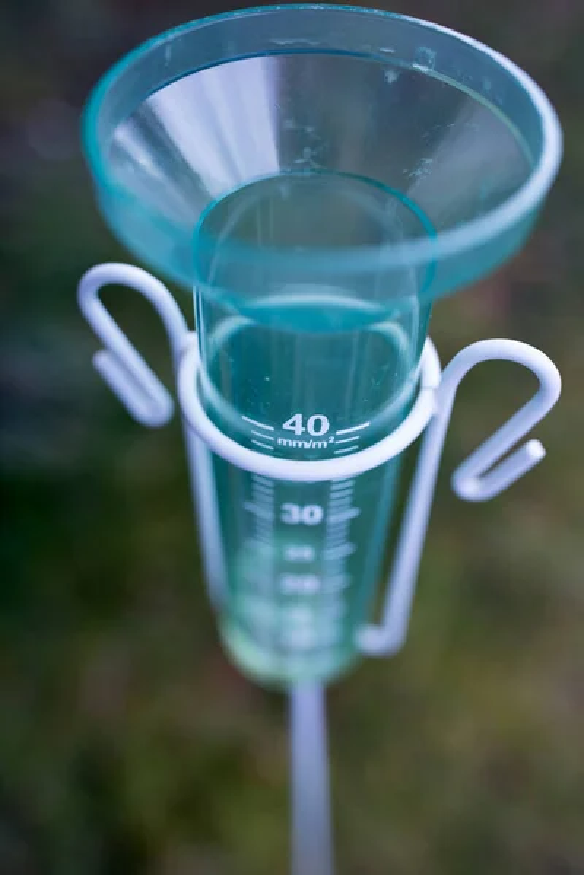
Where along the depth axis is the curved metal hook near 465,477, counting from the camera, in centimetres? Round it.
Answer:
34 centimetres
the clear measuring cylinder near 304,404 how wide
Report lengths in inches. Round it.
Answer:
2 inches
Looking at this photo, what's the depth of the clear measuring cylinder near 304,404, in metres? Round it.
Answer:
0.29 metres
